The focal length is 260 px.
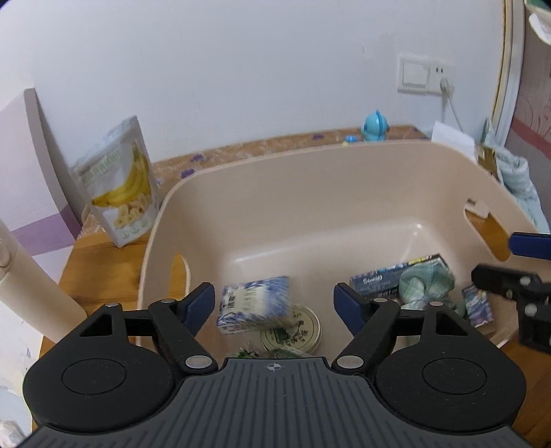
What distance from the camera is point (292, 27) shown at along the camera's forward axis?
1.186 feet

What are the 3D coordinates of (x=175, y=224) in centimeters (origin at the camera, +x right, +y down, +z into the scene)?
(-8.3, -0.1, 20.4)

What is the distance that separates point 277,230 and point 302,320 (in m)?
0.11

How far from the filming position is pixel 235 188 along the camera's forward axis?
0.24 meters

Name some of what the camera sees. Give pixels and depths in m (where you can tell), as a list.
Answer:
- banana-chip pouch (119, 186): 0.291 m
- round tin (296, 332): 0.202 m
- blue-and-white tissue pack (255, 303)
- beige bin (327, 179): 0.248 m

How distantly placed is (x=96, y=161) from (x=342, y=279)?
1.040 ft

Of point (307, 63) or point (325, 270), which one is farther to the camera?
point (307, 63)

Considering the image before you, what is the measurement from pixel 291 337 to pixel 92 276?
0.29 meters

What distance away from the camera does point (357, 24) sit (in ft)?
1.19

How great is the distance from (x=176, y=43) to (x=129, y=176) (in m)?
0.26

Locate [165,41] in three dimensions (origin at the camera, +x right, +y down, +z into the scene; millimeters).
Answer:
(-195, -328, 339)

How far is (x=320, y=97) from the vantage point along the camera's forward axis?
0.47 metres

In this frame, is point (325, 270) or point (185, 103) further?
point (185, 103)

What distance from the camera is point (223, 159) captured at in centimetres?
47.2

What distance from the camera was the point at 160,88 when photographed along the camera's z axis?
40.1 cm

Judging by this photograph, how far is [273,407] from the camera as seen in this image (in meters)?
0.04

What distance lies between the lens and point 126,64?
34.8cm

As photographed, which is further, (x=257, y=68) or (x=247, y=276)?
(x=257, y=68)
